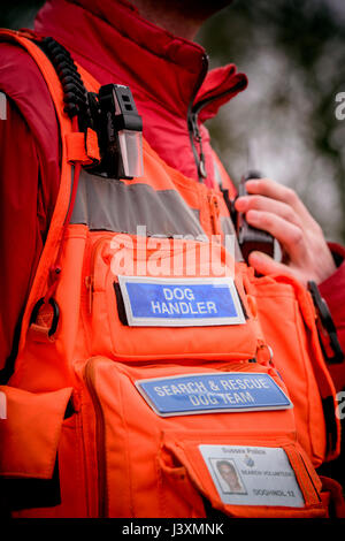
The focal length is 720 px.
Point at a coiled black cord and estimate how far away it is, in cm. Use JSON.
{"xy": [69, 82], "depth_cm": 69.5}
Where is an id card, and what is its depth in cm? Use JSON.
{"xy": [252, 475], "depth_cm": 63.3}
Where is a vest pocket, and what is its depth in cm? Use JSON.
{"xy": [145, 431], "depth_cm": 61.8}
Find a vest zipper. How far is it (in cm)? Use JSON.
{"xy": [98, 437], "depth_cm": 61.8}
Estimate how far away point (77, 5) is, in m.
0.82
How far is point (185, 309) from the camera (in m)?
0.70
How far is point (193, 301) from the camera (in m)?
0.71
